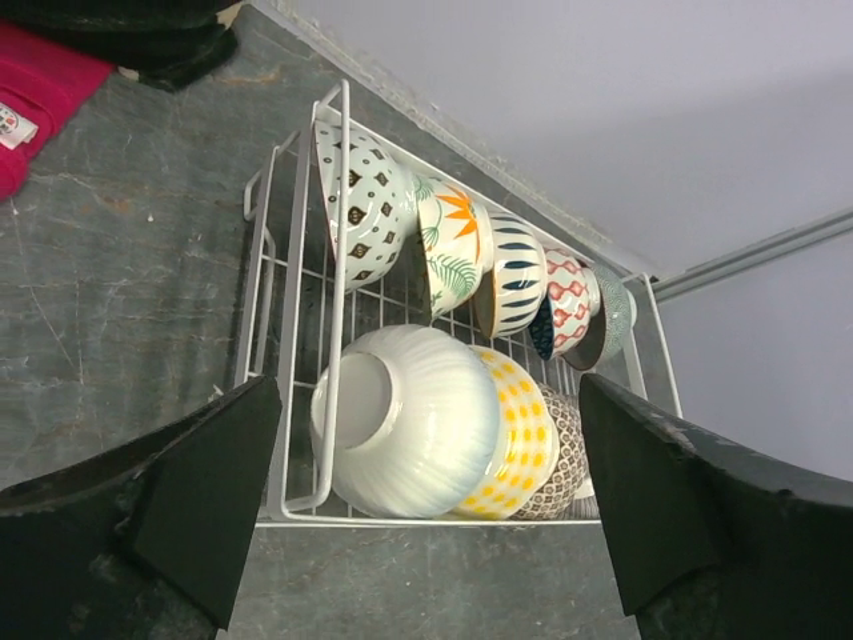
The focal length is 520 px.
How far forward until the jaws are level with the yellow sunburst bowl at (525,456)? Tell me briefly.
Still 5.8 centimeters.
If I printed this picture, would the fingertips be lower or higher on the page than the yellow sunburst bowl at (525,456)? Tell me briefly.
The fingertips are higher in the picture.
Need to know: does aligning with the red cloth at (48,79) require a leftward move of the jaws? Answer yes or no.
Yes.
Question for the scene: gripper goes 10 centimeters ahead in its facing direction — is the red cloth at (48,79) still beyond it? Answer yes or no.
Yes.
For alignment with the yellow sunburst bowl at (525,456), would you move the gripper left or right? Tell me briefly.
For the yellow sunburst bowl at (525,456), it's right.
